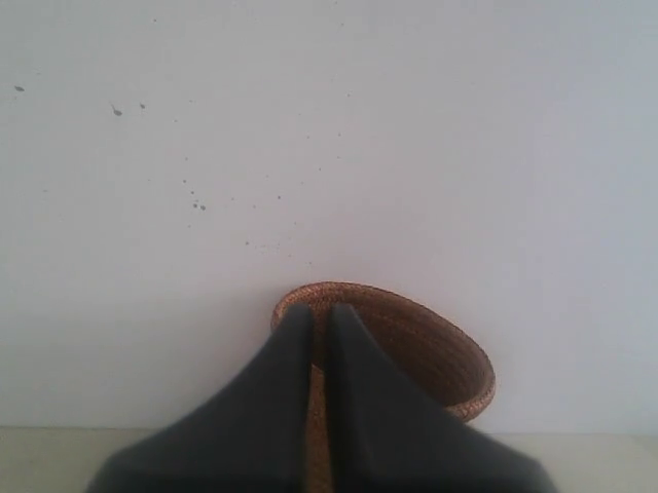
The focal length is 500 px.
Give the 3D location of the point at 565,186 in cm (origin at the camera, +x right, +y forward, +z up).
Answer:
(34.9, 74.5, 5.5)

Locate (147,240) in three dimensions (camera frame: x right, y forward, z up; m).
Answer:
(-0.219, 0.619, -0.021)

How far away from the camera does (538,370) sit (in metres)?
0.855

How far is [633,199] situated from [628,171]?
0.051 metres

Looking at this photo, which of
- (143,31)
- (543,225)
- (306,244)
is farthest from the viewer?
(543,225)

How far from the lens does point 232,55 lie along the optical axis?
0.576 meters

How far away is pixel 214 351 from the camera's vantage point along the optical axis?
0.685 meters

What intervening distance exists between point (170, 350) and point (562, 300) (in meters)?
0.604

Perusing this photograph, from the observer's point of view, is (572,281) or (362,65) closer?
(362,65)

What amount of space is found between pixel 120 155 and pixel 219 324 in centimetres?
25.0

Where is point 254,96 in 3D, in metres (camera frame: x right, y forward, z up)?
(-0.085, 0.597, 0.151)

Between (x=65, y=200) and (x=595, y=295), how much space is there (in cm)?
78.8

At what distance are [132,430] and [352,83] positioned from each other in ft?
1.768

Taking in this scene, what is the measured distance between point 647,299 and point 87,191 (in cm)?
87.8

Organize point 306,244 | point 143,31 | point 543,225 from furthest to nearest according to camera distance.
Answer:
point 543,225 > point 306,244 > point 143,31

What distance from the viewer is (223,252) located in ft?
2.132

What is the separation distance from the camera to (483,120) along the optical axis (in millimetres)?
678

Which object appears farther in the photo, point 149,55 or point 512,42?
point 512,42

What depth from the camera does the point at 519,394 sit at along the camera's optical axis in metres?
0.862

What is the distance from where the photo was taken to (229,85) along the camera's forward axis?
0.587m

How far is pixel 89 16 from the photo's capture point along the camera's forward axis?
0.530 m

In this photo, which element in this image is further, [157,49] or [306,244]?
[306,244]

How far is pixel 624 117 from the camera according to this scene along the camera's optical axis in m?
0.731
